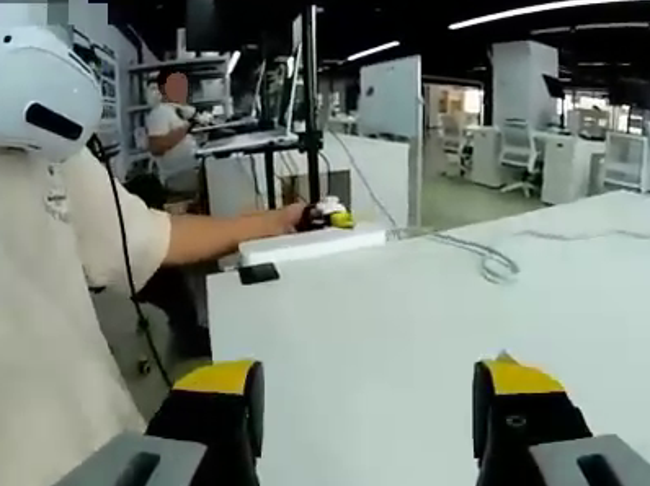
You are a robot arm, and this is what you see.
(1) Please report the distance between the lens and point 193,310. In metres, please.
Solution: approximately 1.32 m
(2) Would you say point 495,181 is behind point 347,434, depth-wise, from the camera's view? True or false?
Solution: true
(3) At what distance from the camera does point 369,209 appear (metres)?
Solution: approximately 2.06 m
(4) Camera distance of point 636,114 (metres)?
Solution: approximately 2.59 m
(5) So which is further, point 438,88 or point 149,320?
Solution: point 438,88
